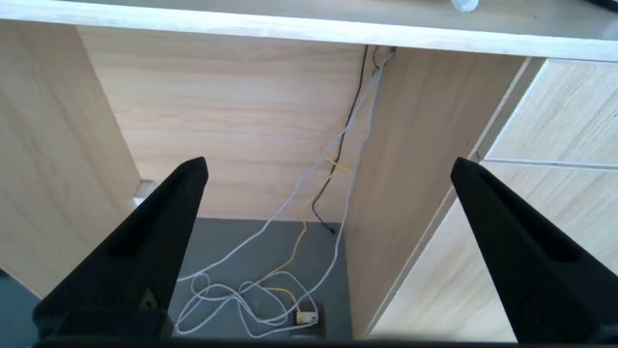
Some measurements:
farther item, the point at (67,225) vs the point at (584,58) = The point at (67,225).
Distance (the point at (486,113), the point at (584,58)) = 0.10 metres.
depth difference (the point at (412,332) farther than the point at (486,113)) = 0.44 metres.
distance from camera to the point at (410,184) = 0.60 metres.
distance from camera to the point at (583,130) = 0.35 metres.
